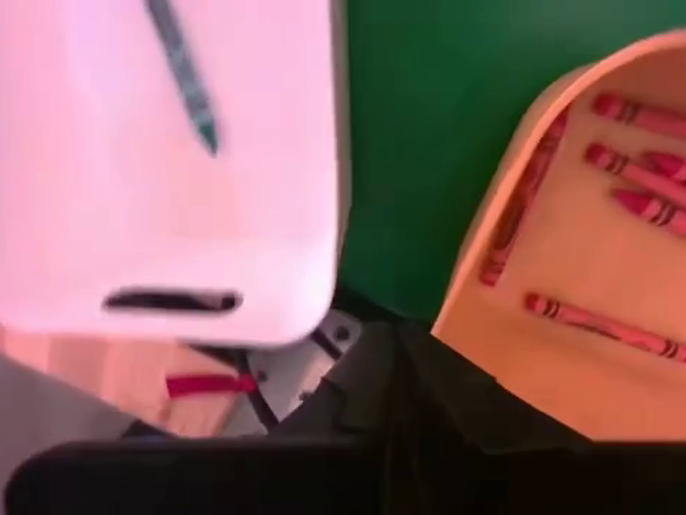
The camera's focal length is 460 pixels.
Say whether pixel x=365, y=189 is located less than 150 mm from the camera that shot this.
No.
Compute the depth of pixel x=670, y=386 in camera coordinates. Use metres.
Roughly 0.220 m.
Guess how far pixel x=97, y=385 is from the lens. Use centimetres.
Roughly 34.5 cm.
